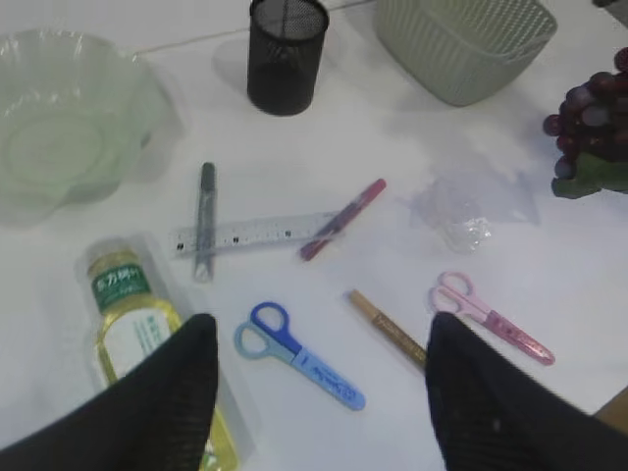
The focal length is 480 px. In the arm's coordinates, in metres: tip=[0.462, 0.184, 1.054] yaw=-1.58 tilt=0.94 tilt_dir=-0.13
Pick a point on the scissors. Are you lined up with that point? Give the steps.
Scissors: at (282, 345)
Where the gripper would land if lowered vertically: (254, 466)
Gap right in the image ≈ 0.016 m
Gap up in the image ≈ 0.091 m
Image right, in the arm's axes = (cos(yaw), sin(yaw)) = (cos(-1.58), sin(-1.58)) = (-0.009, -1.000)
Image up, in the arm's axes = (-sin(yaw), cos(yaw)) = (1.000, -0.009)
Move = gap right · image right + gap up · image up = 0.016 · (-0.009, -1.000) + 0.091 · (1.000, -0.009) = (0.091, -0.017) m
Target = tip + move = (0.462, 0.184) + (0.091, -0.017) = (0.553, 0.167) m
Length of the move = √(0.091² + (-0.017)²) = 0.093 m
Lined up (within 0.02 m)? 0.093 ≥ 0.02, so no
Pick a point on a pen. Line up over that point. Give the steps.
Pen: at (347, 215)
Where the gripper would land if lowered vertically: (254, 466)
Gap right in the image ≈ 0.077 m
Gap up in the image ≈ 0.227 m
Image right, in the arm's axes = (cos(yaw), sin(yaw)) = (cos(-1.58), sin(-1.58)) = (-0.009, -1.000)
Image up, in the arm's axes = (-sin(yaw), cos(yaw)) = (1.000, -0.009)
Move = gap right · image right + gap up · image up = 0.077 · (-0.009, -1.000) + 0.227 · (1.000, -0.009) = (0.226, -0.079) m
Target = tip + move = (0.462, 0.184) + (0.226, -0.079) = (0.688, 0.105) m
Length of the move = √(0.226² + (-0.079)²) = 0.239 m
Lined up before moving (within 0.02 m)? 0.239 ≥ 0.02, so no
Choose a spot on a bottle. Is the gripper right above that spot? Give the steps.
Bottle: at (140, 321)
Where the gripper would land if lowered vertically: (254, 466)
Gap right in the image ≈ -0.092 m
Gap up in the image ≈ 0.086 m
Image right, in the arm's axes = (cos(yaw), sin(yaw)) = (cos(-1.58), sin(-1.58)) = (-0.009, -1.000)
Image up, in the arm's axes = (-sin(yaw), cos(yaw)) = (1.000, -0.009)
Move = gap right · image right + gap up · image up = -0.092 · (-0.009, -1.000) + 0.086 · (1.000, -0.009) = (0.087, 0.091) m
Target = tip + move = (0.462, 0.184) + (0.087, 0.091) = (0.549, 0.275) m
Length of the move = √(0.087² + 0.091²) = 0.126 m
Lined up (within 0.02 m)? 0.126 ≥ 0.02, so no
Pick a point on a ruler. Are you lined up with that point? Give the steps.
Ruler: at (271, 231)
Where the gripper would land if lowered vertically: (254, 466)
Gap right in the image ≈ 0.001 m
Gap up in the image ≈ 0.205 m
Image right, in the arm's axes = (cos(yaw), sin(yaw)) = (cos(-1.58), sin(-1.58)) = (-0.009, -1.000)
Image up, in the arm's axes = (-sin(yaw), cos(yaw)) = (1.000, -0.009)
Move = gap right · image right + gap up · image up = 0.001 · (-0.009, -1.000) + 0.205 · (1.000, -0.009) = (0.205, -0.003) m
Target = tip + move = (0.462, 0.184) + (0.205, -0.003) = (0.667, 0.181) m
Length of the move = √(0.205² + (-0.003)²) = 0.205 m
Lined up (within 0.02 m)? 0.205 ≥ 0.02, so no
